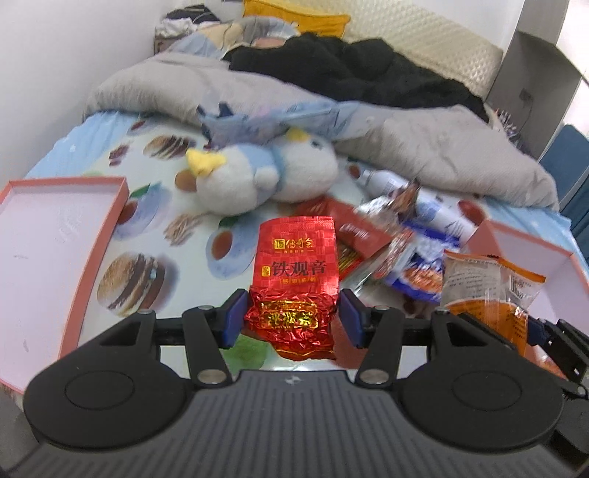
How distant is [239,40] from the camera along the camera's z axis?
1035mm

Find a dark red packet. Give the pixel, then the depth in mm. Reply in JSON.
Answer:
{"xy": [359, 229], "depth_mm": 371}

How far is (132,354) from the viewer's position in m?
0.061

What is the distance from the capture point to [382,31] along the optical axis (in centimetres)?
135.4

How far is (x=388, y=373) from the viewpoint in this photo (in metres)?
0.060

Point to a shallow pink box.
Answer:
(48,235)

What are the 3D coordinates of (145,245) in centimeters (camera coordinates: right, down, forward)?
(-20.4, 2.1, 33.8)

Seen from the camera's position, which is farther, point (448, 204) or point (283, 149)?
point (448, 204)

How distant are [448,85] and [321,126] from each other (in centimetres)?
65.5

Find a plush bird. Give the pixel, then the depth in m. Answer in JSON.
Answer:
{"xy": [265, 176], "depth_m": 0.350}

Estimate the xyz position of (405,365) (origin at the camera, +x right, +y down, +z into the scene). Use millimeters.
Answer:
(136, 166, 290)

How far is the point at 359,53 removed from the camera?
67.3cm

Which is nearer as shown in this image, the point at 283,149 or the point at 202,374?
the point at 202,374

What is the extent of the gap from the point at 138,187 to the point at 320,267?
0.379m

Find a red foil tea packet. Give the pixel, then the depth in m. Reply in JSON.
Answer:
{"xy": [296, 264], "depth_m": 0.168}

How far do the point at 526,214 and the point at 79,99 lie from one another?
177.1cm

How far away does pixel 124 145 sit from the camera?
475 mm

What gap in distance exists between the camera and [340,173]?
53.7cm

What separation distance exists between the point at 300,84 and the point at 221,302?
0.558m

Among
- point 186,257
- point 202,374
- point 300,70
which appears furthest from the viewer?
point 300,70

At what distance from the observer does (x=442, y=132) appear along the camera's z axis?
0.622 metres
